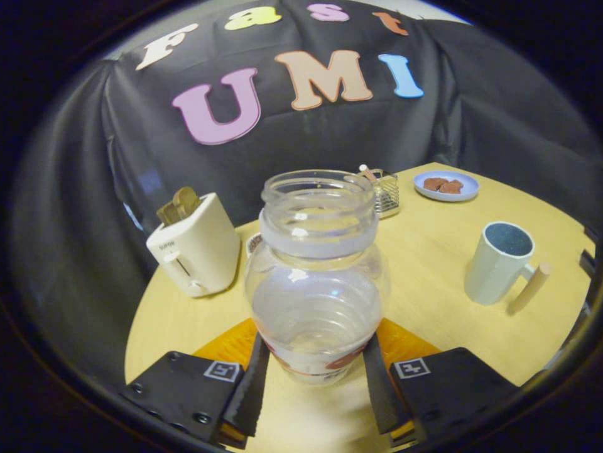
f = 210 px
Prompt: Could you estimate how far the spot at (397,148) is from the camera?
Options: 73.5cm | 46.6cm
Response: 73.5cm

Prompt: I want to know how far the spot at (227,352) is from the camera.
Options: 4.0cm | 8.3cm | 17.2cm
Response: 8.3cm

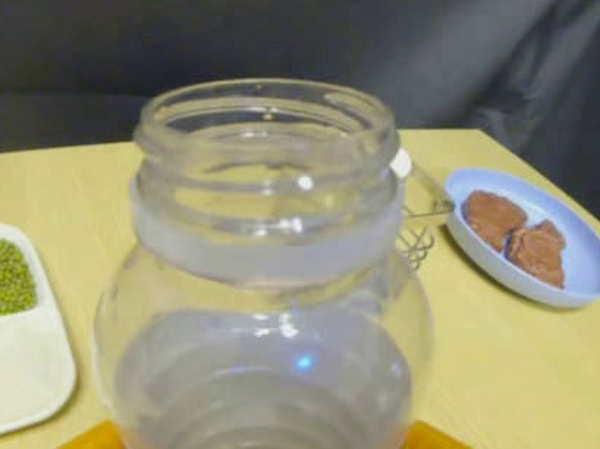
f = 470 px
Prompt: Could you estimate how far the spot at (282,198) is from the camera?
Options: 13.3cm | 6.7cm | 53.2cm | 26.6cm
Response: 6.7cm

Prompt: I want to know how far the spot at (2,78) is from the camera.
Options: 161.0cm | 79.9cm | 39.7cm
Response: 39.7cm

